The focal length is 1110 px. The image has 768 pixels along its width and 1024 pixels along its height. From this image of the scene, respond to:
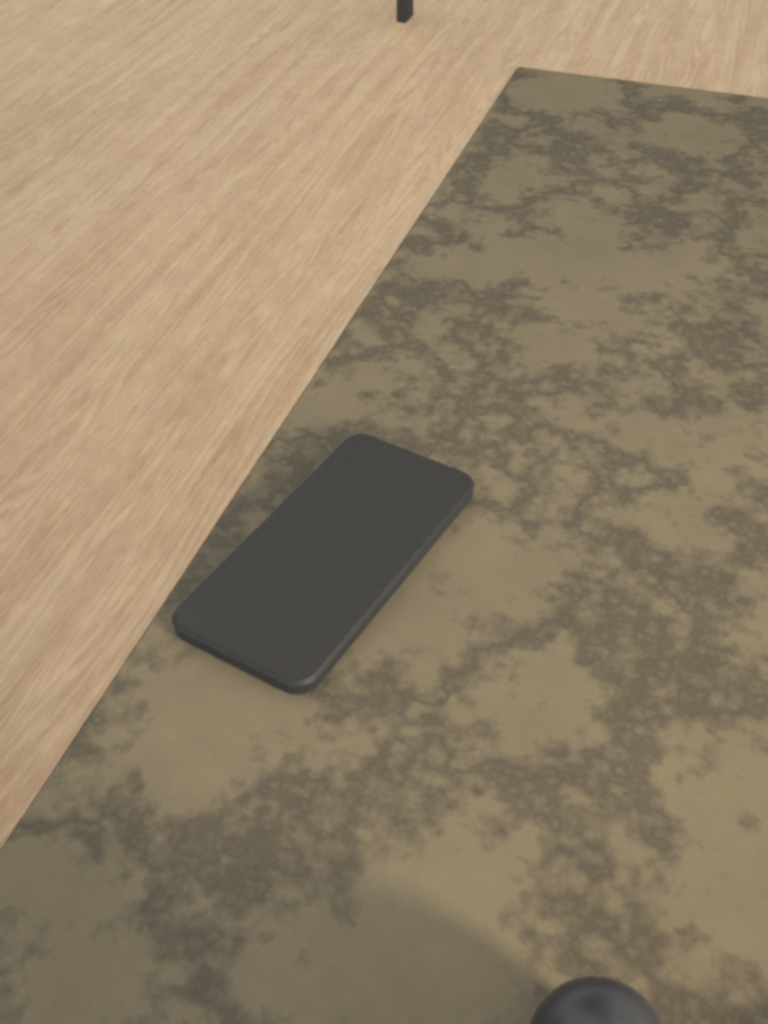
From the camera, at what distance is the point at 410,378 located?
570 mm

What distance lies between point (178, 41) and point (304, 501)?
3187 millimetres

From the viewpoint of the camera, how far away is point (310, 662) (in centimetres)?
42.5

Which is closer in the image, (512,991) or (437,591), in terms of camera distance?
(512,991)

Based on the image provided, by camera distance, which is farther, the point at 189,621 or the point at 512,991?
the point at 189,621

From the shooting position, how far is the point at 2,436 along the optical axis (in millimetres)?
1955

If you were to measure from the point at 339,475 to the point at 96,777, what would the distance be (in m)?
0.174

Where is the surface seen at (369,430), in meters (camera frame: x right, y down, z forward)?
(-0.007, -0.040, 0.540)

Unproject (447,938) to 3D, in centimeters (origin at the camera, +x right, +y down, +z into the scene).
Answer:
(2.0, 13.5, 35.3)

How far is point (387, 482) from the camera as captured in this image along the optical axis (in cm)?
50.0

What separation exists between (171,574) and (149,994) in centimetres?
139.2

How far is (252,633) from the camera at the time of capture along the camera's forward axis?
0.435 meters

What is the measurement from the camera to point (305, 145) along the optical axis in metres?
2.787

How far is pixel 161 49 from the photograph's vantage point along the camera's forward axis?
3255 mm

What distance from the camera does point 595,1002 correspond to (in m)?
0.300

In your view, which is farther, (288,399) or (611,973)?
(288,399)

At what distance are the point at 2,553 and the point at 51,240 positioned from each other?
98.0 cm

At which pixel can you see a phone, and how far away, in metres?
(323,563), 0.463 metres
